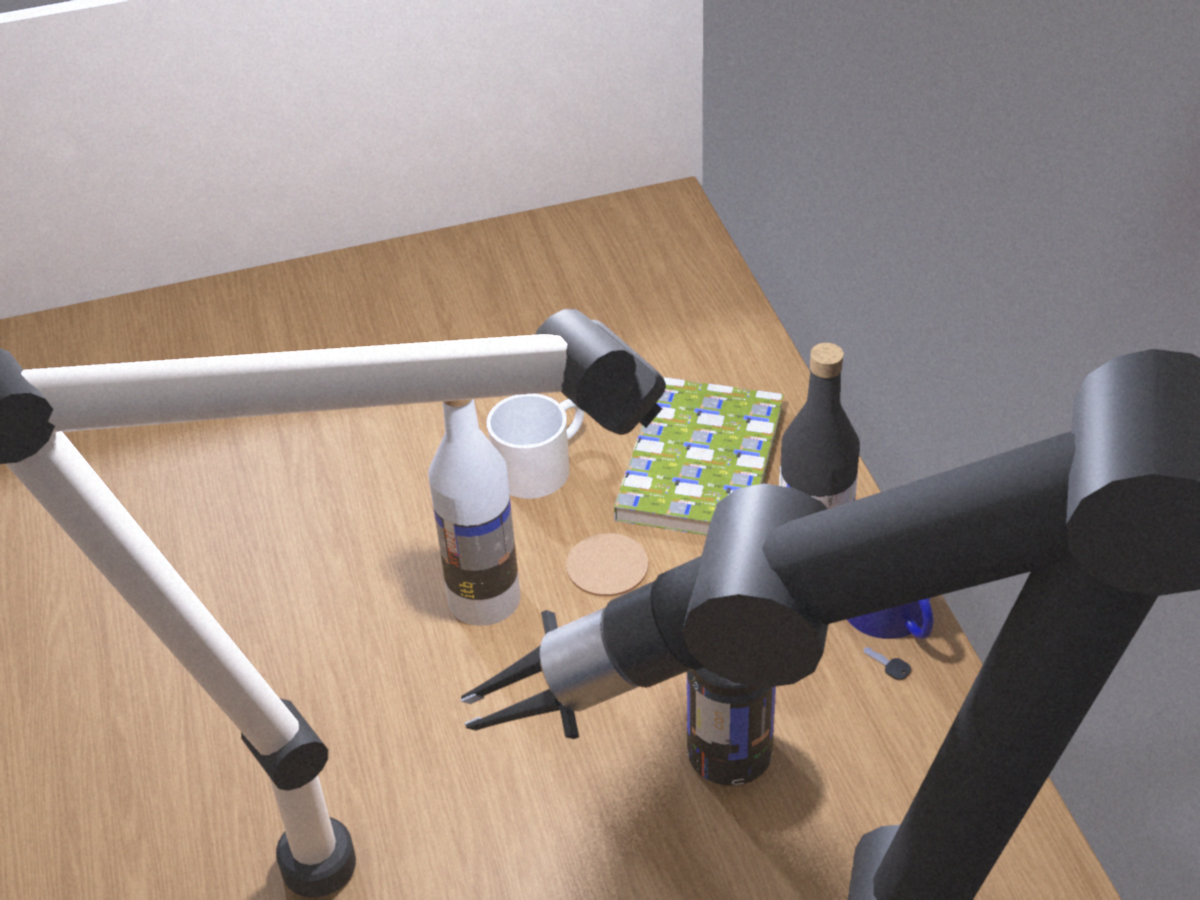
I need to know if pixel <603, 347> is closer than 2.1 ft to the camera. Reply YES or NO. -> NO.
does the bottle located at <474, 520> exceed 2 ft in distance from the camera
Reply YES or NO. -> YES.
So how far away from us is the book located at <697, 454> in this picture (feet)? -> 6.2
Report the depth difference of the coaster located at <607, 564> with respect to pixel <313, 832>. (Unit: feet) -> 1.0
